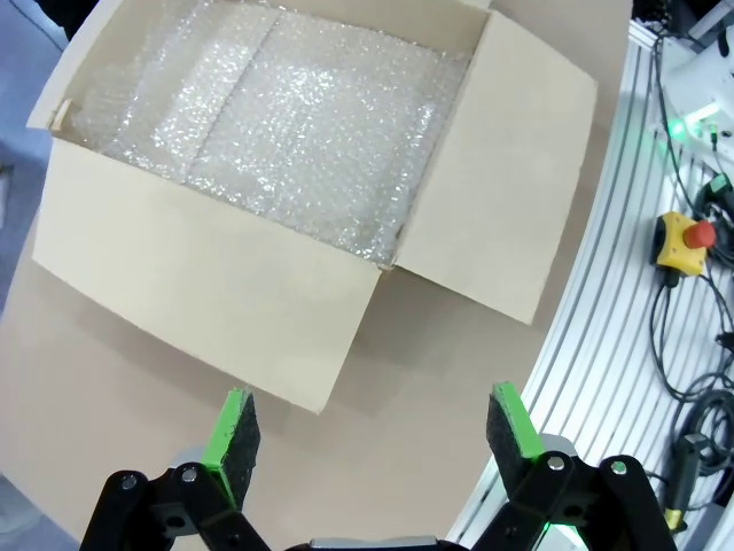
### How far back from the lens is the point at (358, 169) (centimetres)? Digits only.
38.6

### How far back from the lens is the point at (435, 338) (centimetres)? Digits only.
38.5

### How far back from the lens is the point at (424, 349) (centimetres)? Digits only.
38.4

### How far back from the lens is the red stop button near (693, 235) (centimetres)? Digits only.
46.2

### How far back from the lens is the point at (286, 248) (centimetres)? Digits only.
29.6

